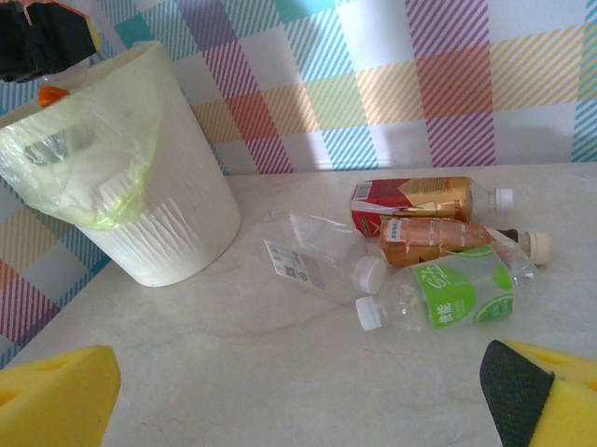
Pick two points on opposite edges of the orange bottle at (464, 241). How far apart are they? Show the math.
Physical span ≈ 16.3 cm
Edge pixels: (381, 243), (549, 239)
Span in the image = sqrt((549 - 381)^2 + (243 - 239)^2) = 168 px
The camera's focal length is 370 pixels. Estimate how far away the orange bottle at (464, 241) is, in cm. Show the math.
Distance from the camera = focal length * physical span / span in the image = 370 * 16.3 / 168 = 35.9 cm
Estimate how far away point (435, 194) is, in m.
0.42
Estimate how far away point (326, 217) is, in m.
0.56
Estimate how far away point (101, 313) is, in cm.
59.6
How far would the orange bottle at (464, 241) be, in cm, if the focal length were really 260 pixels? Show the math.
Distance from the camera = focal length * physical span / span in the image = 260 * 16.3 / 168 = 25.2 cm
